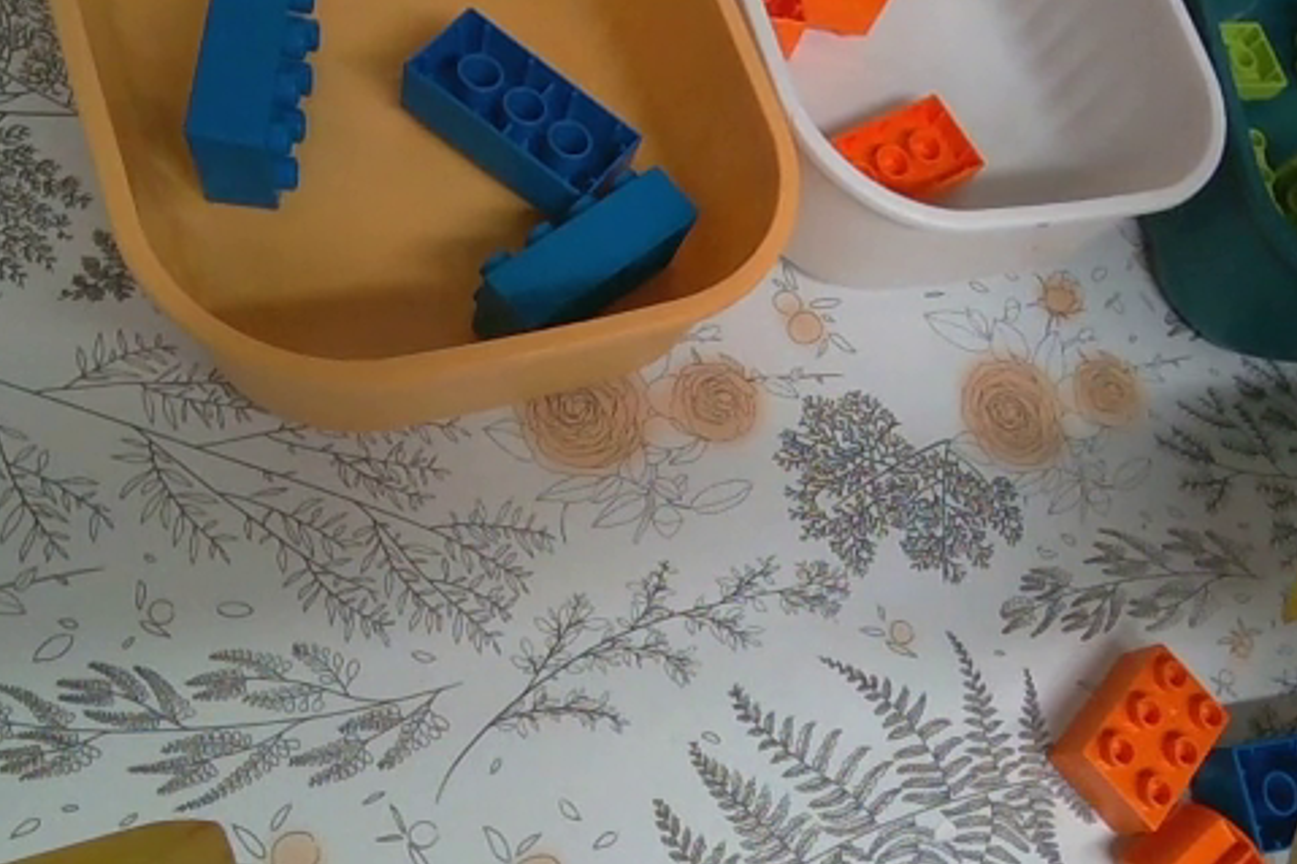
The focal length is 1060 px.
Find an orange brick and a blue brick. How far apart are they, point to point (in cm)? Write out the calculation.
Orange brick: at (1146, 729), depth: about 31.0 cm
Blue brick: at (255, 74), depth: about 27.4 cm
Gap across the image: about 30.5 cm
Depth gap = 31.0 - 27.4 = 3.6 cm
Distance = sqrt(gap across the image^2 + depth gap^2) = sqrt(30.5^2 + 3.6^2) = 30.7 cm
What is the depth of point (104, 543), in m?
0.258
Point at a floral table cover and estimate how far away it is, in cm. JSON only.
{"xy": [610, 719], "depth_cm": 28.4}
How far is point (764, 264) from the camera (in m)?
0.267
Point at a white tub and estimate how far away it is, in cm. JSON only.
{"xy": [1038, 14], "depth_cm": 40.4}
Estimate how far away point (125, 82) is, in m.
0.286
